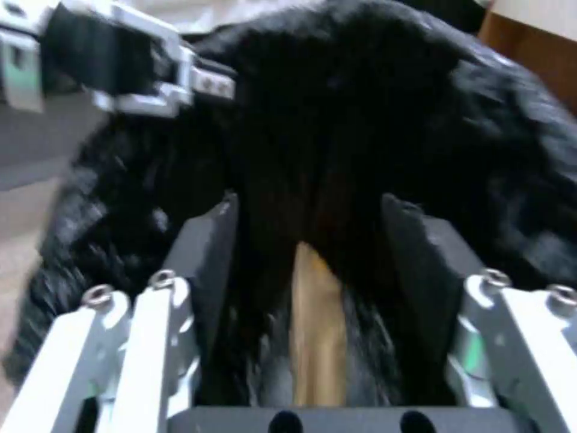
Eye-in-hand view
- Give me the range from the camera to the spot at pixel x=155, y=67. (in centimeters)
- approximately 17.8 cm
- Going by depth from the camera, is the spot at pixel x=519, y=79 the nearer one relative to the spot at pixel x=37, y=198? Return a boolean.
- true
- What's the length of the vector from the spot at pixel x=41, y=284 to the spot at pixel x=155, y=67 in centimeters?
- approximately 10.8 cm
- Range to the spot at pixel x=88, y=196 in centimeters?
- approximately 17.4 cm
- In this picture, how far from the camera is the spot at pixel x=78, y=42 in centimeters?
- approximately 14.9 cm
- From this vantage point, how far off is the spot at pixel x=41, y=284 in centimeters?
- approximately 14.4 cm
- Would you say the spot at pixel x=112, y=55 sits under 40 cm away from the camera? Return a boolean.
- true
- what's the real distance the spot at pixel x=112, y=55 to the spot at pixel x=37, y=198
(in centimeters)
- approximately 71.3 cm
